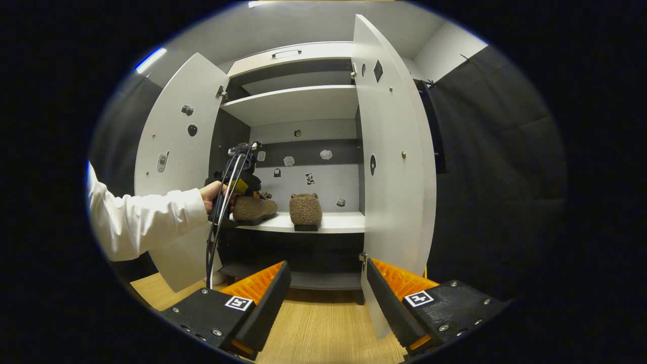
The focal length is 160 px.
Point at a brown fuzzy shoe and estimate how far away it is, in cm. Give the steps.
Location: (306, 214)
Edge pixels: (289, 212), (322, 212)
Size in pixels = 322 - 289 = 33 px
Real size ≈ 7.7 cm
Distance = focal length * real size / size in pixels = 160 * 7.7 / 33 = 37.3 cm
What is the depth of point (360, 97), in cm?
35.4
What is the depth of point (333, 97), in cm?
46.3
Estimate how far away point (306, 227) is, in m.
0.377
